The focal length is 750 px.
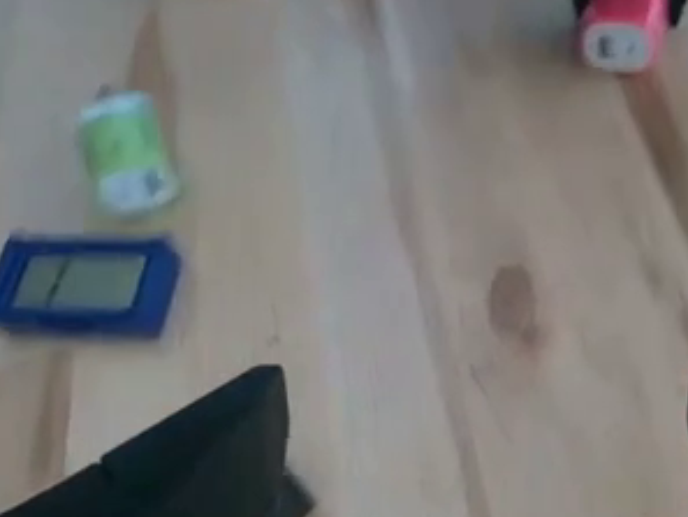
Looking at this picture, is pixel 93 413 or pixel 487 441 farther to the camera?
pixel 93 413

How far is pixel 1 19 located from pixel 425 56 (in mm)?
214

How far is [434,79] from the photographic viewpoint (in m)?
0.314

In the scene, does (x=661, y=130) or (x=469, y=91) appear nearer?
(x=661, y=130)

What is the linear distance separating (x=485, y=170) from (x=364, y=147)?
5.0 cm

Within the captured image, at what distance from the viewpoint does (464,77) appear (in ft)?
1.023

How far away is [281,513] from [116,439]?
0.068m

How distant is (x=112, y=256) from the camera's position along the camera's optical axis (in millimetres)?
282

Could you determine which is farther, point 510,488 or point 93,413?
point 93,413

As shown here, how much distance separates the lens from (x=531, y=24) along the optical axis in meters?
0.320

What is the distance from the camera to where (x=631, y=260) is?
253 mm

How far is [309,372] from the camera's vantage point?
0.841ft

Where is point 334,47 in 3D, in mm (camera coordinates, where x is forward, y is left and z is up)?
(336, 3, 93)

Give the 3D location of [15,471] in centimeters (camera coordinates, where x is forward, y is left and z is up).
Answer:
(25.9, 10.6, -7.0)

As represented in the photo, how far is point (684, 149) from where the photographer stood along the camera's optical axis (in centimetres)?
27.2

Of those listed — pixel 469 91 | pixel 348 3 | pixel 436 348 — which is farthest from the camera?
pixel 348 3

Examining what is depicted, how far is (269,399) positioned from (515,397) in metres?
0.155

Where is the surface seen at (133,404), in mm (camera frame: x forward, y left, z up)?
(264, 70, -49)

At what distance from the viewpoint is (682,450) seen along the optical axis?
217 mm

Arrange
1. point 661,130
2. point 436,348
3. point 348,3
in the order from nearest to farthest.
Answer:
1. point 436,348
2. point 661,130
3. point 348,3

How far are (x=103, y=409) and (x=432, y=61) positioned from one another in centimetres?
18.7

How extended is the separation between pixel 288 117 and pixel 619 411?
0.178 meters

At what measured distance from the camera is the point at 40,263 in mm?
287
